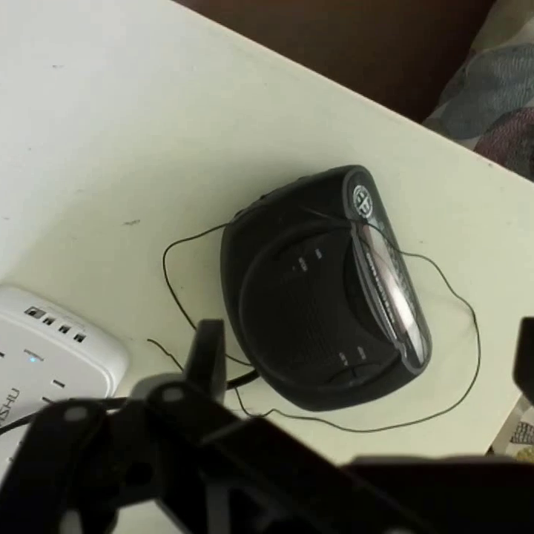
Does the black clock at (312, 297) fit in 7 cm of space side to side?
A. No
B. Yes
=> A
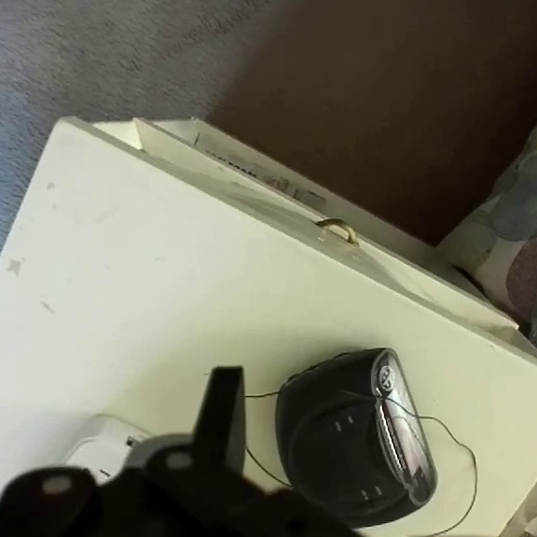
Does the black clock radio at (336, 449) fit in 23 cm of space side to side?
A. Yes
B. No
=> A
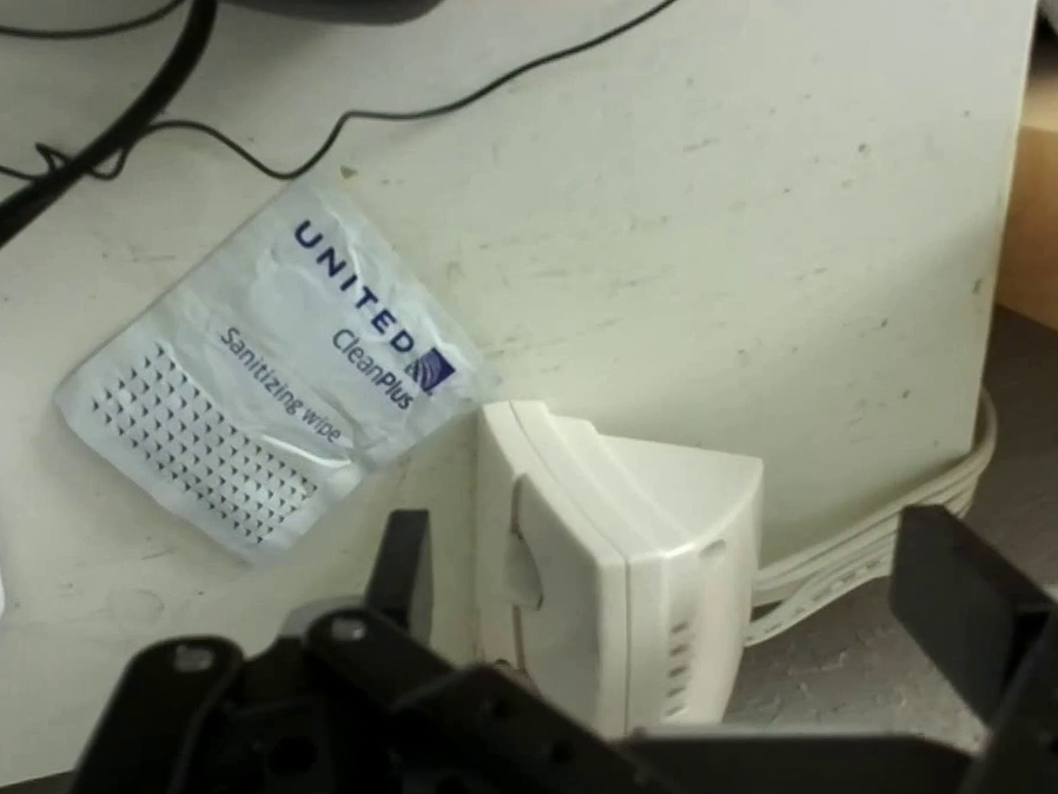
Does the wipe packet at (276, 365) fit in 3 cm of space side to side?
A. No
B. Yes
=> A
